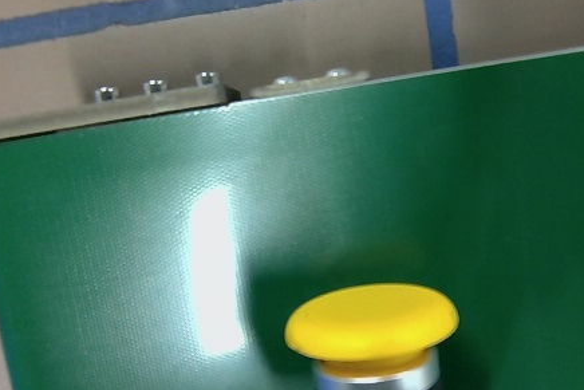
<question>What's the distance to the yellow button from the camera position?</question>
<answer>Maybe 14.2 centimeters.</answer>
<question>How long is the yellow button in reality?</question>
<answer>My estimate is 4.2 centimeters.</answer>
